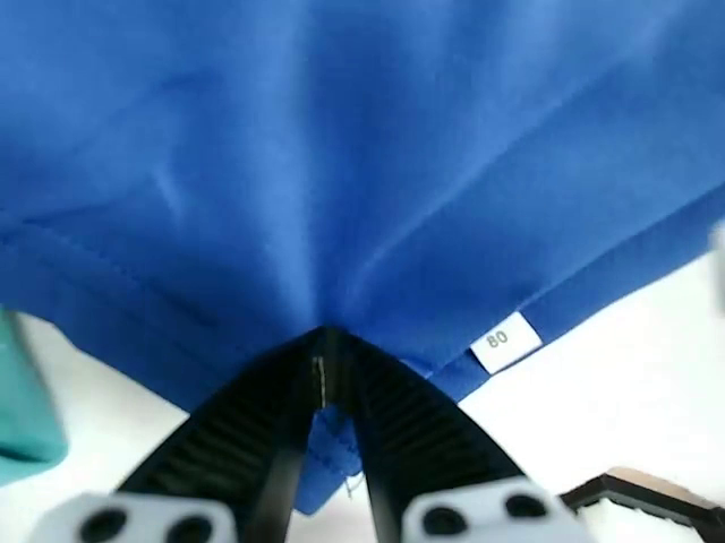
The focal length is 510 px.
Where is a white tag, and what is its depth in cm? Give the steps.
Pixel: (503, 341)
Edge pixels: (480, 364), (530, 326)
Size in the image = √((530 − 480)² + (364 − 326)²) = 63 px
Real size ≈ 1.6 cm
Depth = focal length × real size / size in the image = 510 × 1.6 / 63 = 13.0 cm
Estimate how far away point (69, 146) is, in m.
0.10
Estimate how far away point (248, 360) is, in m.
0.13
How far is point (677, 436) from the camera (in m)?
0.15
